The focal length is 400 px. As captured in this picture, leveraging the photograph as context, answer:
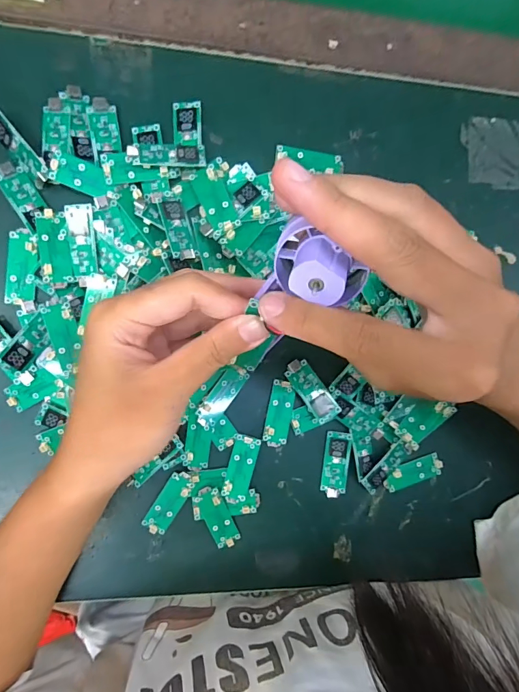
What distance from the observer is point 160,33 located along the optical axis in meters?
0.29

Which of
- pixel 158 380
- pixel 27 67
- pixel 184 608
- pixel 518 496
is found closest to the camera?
pixel 158 380

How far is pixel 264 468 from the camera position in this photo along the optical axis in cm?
30.1

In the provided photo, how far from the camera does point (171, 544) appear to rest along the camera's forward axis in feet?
0.94

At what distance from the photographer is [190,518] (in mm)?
288

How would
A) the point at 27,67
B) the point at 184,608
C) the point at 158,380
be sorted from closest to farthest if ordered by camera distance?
the point at 158,380
the point at 27,67
the point at 184,608

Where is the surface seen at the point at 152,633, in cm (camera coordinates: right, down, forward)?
(-8.4, 22.7, 28.4)

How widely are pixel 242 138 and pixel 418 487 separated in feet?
1.00

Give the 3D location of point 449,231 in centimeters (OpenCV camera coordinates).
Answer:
(7.0, -4.0, 15.8)

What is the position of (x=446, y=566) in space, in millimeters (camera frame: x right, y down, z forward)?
(159, 190, 332)

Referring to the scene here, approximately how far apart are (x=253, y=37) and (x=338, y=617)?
410 mm

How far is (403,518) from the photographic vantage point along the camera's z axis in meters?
0.33

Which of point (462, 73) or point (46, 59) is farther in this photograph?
point (462, 73)

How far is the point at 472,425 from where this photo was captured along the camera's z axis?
0.34 m

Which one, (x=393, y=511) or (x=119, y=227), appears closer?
(x=119, y=227)

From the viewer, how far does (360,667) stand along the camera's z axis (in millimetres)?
220

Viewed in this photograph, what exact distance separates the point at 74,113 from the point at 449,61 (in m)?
0.28

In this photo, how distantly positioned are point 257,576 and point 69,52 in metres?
0.40

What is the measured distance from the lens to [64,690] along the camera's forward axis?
251 mm

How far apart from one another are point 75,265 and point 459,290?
0.23 meters

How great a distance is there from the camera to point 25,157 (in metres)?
0.27

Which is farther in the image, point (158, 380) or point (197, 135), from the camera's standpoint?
point (197, 135)

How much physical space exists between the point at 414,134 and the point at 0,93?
11.56 inches
